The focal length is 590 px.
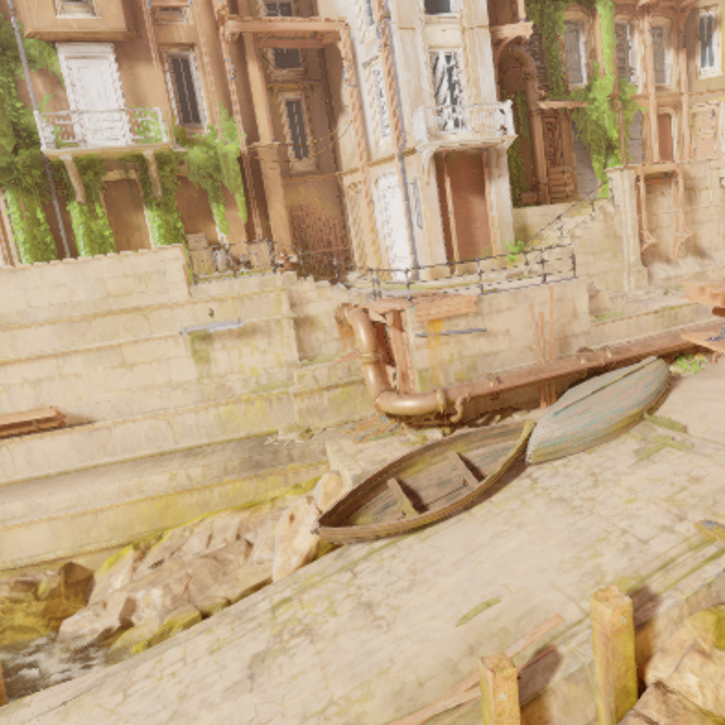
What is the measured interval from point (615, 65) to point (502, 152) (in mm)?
9456

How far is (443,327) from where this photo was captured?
15005mm

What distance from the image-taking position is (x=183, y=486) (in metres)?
16.1

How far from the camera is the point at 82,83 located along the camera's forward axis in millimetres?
20750

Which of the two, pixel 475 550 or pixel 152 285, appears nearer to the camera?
pixel 475 550

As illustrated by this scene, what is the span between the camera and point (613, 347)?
15971 millimetres

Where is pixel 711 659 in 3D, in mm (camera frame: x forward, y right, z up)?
(7668, 4779, -4049)

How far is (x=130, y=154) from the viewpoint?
66.5 ft

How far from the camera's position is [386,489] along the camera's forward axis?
45.3 feet

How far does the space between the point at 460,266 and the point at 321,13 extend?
11920 millimetres

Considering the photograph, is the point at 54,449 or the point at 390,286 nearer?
the point at 54,449

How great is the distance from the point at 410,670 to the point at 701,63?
2986cm

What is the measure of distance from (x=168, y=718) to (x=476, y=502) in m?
6.81

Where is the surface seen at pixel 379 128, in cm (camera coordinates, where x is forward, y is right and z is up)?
(2218, 75, 895)

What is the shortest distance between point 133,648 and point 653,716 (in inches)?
428

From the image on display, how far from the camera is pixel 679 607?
330 inches

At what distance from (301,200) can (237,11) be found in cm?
700

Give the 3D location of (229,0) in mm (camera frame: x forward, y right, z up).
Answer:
(21497, -4633, 13056)

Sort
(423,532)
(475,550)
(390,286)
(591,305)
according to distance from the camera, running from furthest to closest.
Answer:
(390,286)
(591,305)
(423,532)
(475,550)

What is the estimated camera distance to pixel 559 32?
23294 mm

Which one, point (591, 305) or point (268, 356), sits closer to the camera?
point (591, 305)

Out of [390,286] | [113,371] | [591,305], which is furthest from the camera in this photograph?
[390,286]

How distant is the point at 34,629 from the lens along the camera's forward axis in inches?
587
